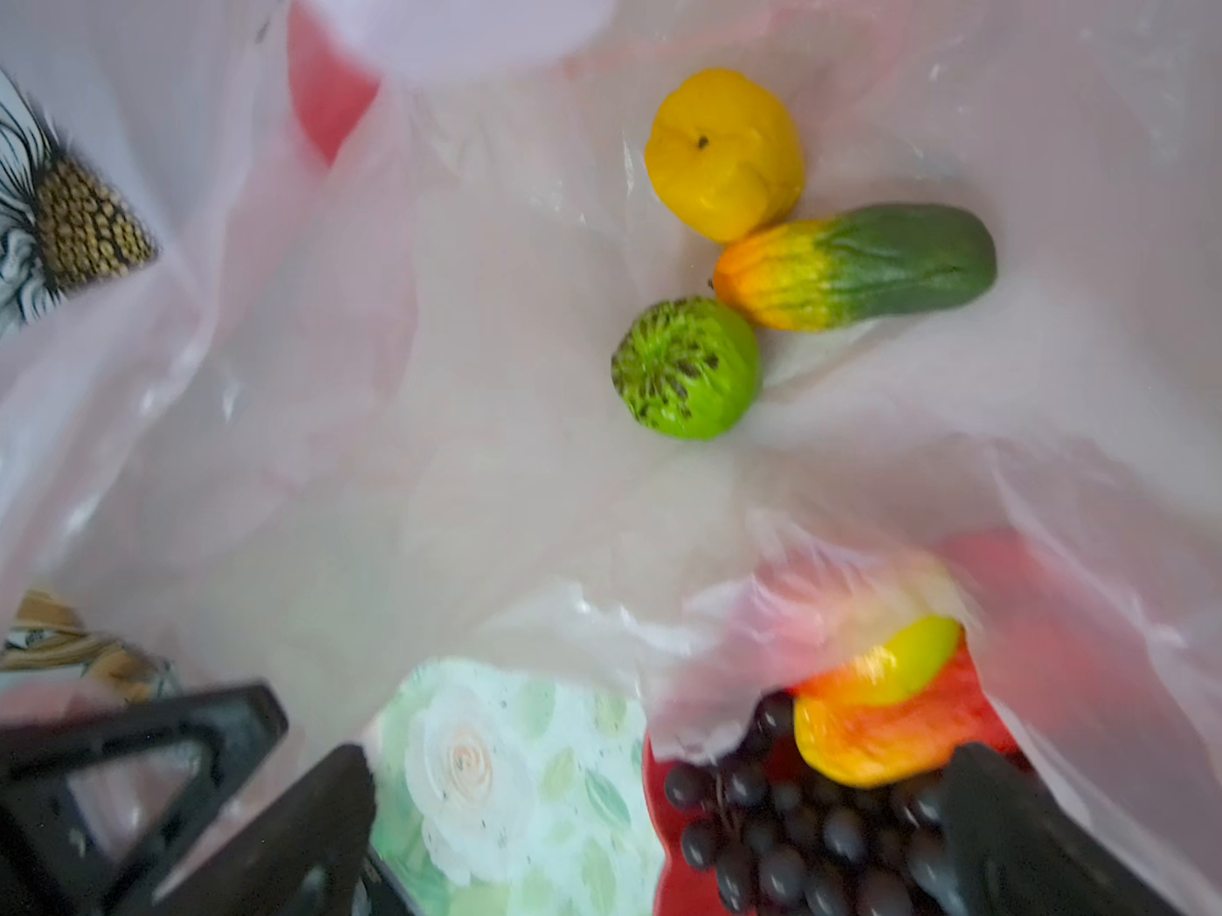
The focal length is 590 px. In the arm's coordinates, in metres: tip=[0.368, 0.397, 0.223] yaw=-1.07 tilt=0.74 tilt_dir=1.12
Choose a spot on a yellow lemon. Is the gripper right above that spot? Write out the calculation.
Yellow lemon: pixel (724, 151)
Where the gripper would land: (835, 627)
Gap right in the image: about -0.051 m
Gap up in the image: about 0.193 m
Image right, in the arm's axes = (cos(yaw), sin(yaw)) = (cos(-1.07), sin(-1.07)) = (0.480, -0.877)
Image up, in the arm's axes = (-sin(yaw), cos(yaw)) = (0.877, 0.480)
Move = gap right * image right + gap up * image up = -0.051 * (0.480, -0.877) + 0.193 * (0.877, 0.480) = (0.145, 0.137) m
Goal = tip + move = (0.368, 0.397) + (0.145, 0.137) = (0.513, 0.534) m
Length of the move = sqrt(0.145^2 + 0.137^2) = 0.199 m
Lined up (within 0.02 m)? 0.199 >= 0.02, so no
